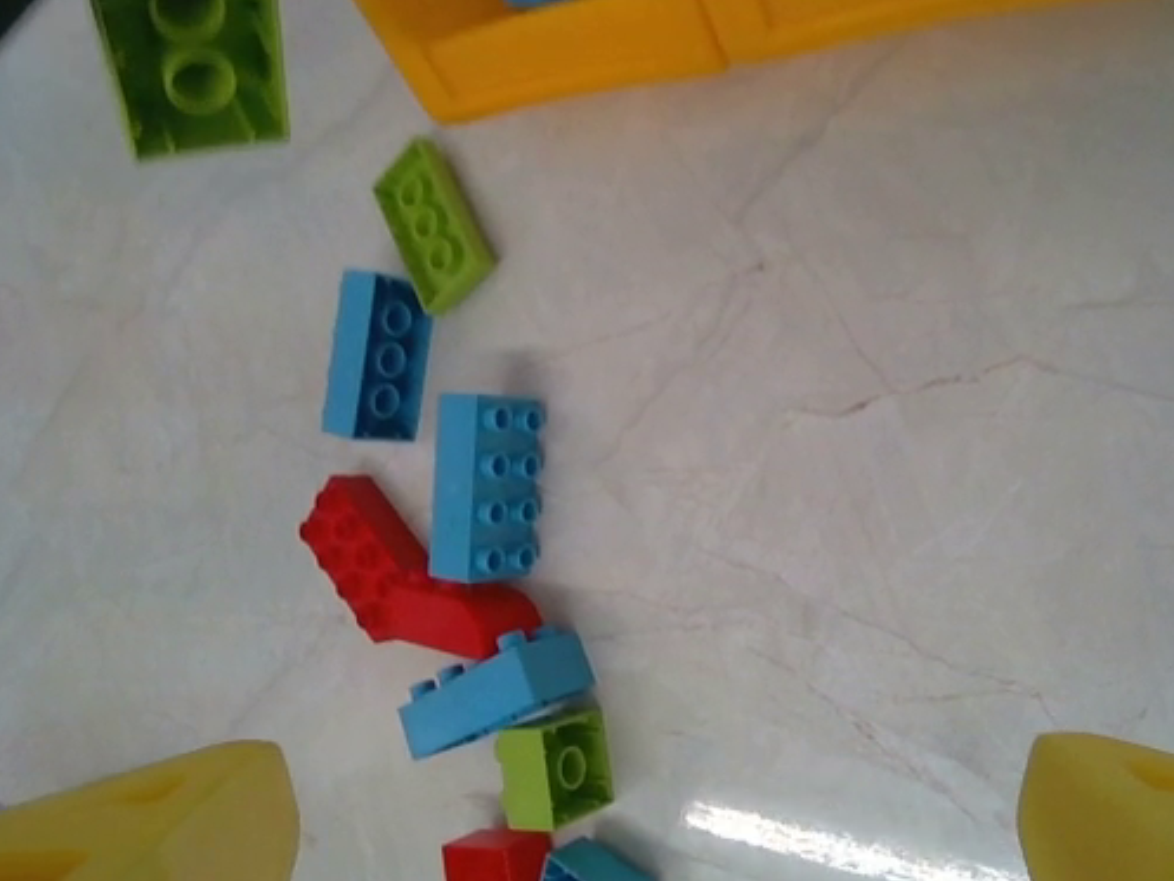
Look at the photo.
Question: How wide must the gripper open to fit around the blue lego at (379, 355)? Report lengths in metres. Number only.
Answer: 0.036

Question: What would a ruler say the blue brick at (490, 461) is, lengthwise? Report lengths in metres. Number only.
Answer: 0.063

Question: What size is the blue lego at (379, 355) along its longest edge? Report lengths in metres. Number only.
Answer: 0.062

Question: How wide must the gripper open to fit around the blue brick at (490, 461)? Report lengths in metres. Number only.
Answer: 0.036

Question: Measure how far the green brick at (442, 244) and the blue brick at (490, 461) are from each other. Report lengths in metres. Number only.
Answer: 0.092

